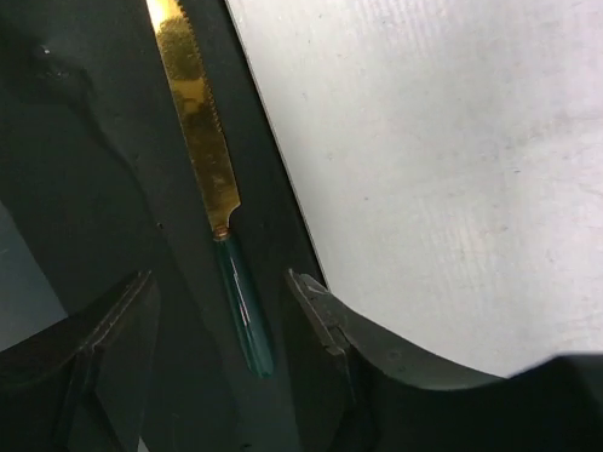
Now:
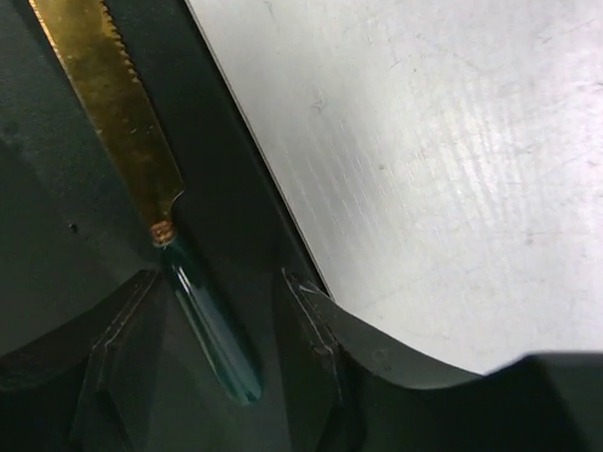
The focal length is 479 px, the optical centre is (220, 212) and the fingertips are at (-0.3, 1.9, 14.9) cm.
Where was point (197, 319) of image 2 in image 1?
[236, 300]
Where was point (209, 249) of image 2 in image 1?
[250, 248]
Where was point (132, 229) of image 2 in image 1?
[202, 227]
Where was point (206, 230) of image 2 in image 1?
[250, 234]
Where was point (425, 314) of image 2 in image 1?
[403, 308]
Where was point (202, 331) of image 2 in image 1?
[237, 310]
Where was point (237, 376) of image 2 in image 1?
[257, 352]
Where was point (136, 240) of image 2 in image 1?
[203, 235]
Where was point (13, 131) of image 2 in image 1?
[136, 157]
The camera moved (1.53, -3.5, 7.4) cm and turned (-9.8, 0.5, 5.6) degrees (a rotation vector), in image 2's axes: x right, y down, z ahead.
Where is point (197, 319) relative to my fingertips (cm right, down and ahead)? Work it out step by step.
In image 1: (236, 300)
Lens distortion: small
With the camera's turn undone = (236, 300) rotated by (9.8, -0.5, -5.6) degrees = (236, 215)
Parallax in y = 215 - 319 = -104 px
Pixels from centre = 215 - 212 = 3 px
Depth = (focal length × move down - pixels from centre × move ahead) / parallax = (479 × (-3.5) - 3 × 7.4) / (-104) = (-1676.5 - 22.2) / (-104) = -1698.7 / (-104) = 16.3 cm
Right of the camera = (x - centre x) × depth / focal length = (197 - 220) × 16.3 / 479 = -0.8 cm
Down from the camera = (y - centre y) × depth / focal length = (319 - 212) × 16.3 / 479 = 3.6 cm
From the fingertips = (right, down, depth) - fingertips = (-0.8, 3.6, 16.3) - (-0.3, 1.9, 14.9) = (-0.5, 1.7, 1.4) cm
Would closing now pinch that exact spot? no
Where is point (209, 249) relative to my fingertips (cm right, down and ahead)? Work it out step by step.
In image 1: (250, 248)
Lens distortion: small
With the camera's turn undone = (250, 248) rotated by (9.8, -0.5, -5.6) degrees = (245, 163)
Parallax in y = 163 - 249 = -86 px
Pixels from centre = 163 - 212 = -49 px
Depth = (focal length × move down - pixels from centre × move ahead) / parallax = (479 × (-3.5) - (-49) × 7.4) / (-86) = (-1676.5 - (-362.6)) / (-86) = -1313.9 / (-86) = 15.3 cm
Right of the camera = (x - centre x) × depth / focal length = (209 - 220) × 15.3 / 479 = -0.4 cm
Down from the camera = (y - centre y) × depth / focal length = (249 - 212) × 15.3 / 479 = 1.2 cm
From the fingertips = (right, down, depth) - fingertips = (-0.4, 1.2, 15.3) - (-0.3, 1.9, 14.9) = (-0.1, -0.7, 0.4) cm
Would closing now pinch that exact spot? maybe
